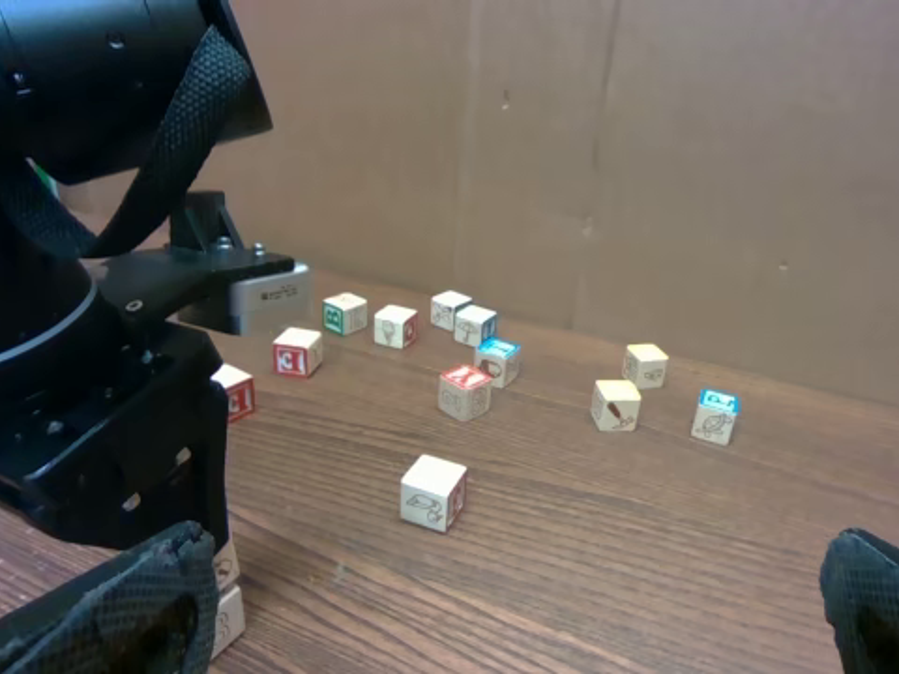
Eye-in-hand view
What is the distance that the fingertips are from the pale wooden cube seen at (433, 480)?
It measures 275 mm.
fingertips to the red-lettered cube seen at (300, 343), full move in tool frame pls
Move the gripper 193 mm left, 140 mm down and 374 mm forward.
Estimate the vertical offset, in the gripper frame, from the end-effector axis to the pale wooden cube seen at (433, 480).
The gripper's vertical error to the pale wooden cube seen at (433, 480), expressed in its own frame, is 156 mm down.
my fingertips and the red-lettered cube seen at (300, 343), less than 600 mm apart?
yes
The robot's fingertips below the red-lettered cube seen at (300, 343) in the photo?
Yes.
